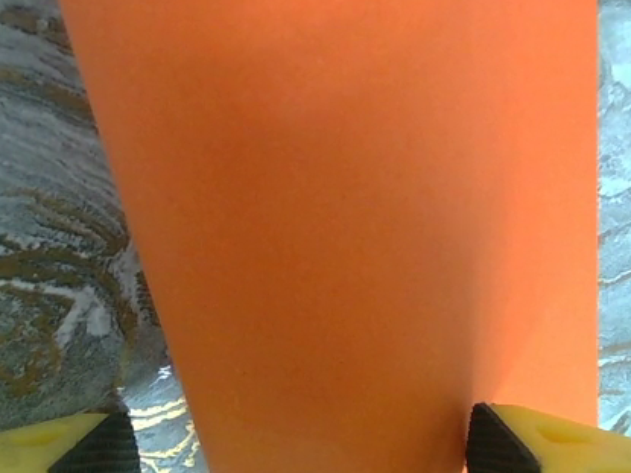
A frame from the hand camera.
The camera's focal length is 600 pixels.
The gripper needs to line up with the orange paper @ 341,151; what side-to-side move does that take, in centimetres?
right 0.6 centimeters

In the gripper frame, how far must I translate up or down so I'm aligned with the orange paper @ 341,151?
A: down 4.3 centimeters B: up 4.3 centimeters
B: up 4.3 centimeters

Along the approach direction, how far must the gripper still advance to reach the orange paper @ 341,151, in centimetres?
1.0 centimeters

